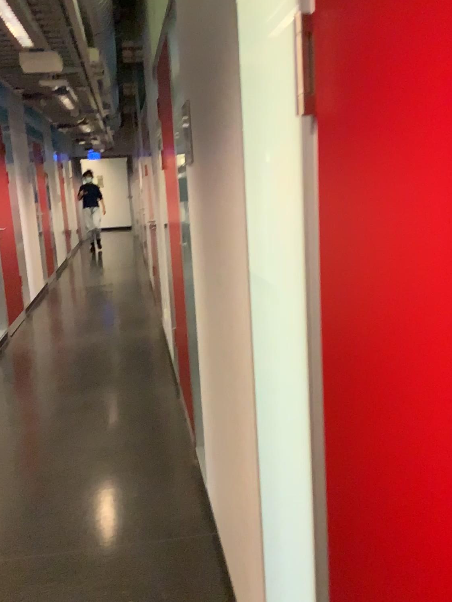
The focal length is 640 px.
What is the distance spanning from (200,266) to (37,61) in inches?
112

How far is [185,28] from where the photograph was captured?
244 cm

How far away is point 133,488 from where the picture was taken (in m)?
3.04

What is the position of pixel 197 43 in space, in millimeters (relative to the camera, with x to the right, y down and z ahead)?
(-100, -896, 2224)

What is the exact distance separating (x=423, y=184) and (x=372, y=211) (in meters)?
0.11

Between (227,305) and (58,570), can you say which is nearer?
(227,305)

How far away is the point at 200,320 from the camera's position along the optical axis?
2055 mm

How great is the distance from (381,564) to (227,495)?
149cm

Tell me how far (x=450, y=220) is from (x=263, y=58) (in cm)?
69

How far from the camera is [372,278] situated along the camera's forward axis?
2.19ft

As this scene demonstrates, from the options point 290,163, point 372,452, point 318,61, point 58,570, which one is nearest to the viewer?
point 372,452

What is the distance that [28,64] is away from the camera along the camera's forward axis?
166 inches

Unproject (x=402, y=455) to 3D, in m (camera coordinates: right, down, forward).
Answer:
(0.17, 0.15, 0.63)

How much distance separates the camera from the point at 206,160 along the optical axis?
1.74 meters

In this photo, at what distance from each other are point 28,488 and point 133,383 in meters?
1.58

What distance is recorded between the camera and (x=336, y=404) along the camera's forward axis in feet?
2.74

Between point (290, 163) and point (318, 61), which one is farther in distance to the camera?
point (290, 163)

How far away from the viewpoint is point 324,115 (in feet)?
2.56

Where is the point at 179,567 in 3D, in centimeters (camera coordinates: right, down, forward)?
(-18, 100, 241)

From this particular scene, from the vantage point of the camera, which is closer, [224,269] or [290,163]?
[290,163]

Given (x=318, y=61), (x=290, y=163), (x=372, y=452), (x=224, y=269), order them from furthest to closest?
1. (x=224, y=269)
2. (x=290, y=163)
3. (x=318, y=61)
4. (x=372, y=452)

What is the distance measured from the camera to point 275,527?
1.36 metres

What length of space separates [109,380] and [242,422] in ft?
9.88
